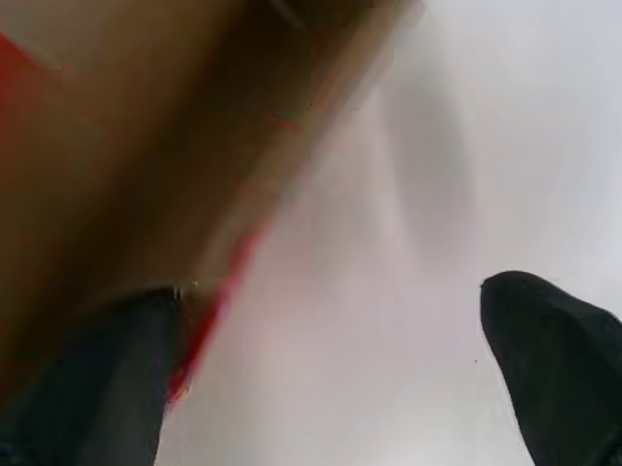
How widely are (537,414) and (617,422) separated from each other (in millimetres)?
18

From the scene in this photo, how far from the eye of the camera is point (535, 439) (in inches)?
3.08

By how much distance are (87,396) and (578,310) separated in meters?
0.068

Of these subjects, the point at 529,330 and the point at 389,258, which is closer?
the point at 529,330

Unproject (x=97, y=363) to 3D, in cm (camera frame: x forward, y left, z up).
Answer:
(6.5, 2.8, -1.7)

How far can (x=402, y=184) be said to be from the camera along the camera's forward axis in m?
0.146

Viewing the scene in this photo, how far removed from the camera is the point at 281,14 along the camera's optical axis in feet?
0.379

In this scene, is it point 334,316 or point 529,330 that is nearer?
point 529,330

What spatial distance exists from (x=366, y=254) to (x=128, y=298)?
0.251ft

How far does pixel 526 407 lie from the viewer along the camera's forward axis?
3.23 inches

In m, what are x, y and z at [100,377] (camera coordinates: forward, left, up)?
(0.063, 0.027, -0.018)

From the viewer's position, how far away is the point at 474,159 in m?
0.148

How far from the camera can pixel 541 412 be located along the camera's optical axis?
0.252ft

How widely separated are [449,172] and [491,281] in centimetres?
5.6

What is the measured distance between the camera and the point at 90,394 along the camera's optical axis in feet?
0.198

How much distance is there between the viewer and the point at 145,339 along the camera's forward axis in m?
0.077

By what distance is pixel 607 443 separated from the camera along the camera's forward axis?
0.062m

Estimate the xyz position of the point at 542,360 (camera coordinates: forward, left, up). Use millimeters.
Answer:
(77, -35, -20)

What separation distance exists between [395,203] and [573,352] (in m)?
0.081
